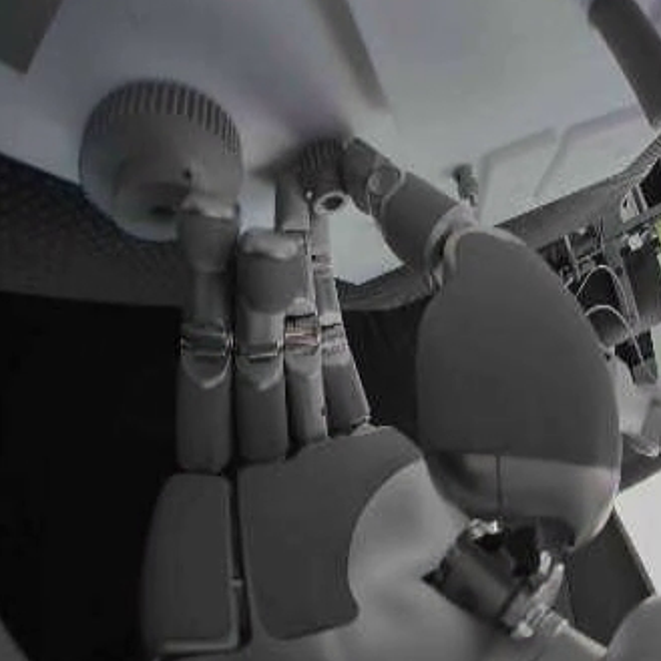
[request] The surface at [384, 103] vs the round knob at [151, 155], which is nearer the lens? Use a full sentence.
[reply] Of the surface at [384, 103] and the round knob at [151, 155], the camera is closer to the round knob at [151, 155].
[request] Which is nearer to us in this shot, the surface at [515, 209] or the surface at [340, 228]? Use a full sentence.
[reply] In the depth comparison of the surface at [515, 209] and the surface at [340, 228], the closer one is the surface at [340, 228].
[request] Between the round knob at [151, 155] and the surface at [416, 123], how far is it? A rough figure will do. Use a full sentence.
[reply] Measured in 3D, the distance from the surface at [416, 123] to the round knob at [151, 155] is 10 centimetres.
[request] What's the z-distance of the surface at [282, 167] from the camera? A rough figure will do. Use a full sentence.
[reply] From where the picture was taken, the surface at [282, 167] is about 11 centimetres away.
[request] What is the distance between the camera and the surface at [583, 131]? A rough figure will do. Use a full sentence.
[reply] In camera coordinates, the surface at [583, 131] has a depth of 10 centimetres.
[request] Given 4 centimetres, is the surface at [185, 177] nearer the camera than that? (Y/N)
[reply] N
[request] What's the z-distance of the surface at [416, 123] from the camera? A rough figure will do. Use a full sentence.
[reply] In this image, the depth of the surface at [416, 123] is roughly 10 centimetres.
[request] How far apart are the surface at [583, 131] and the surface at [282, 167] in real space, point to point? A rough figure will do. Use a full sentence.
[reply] Measured point to point, the surface at [583, 131] and the surface at [282, 167] are 19 centimetres apart.
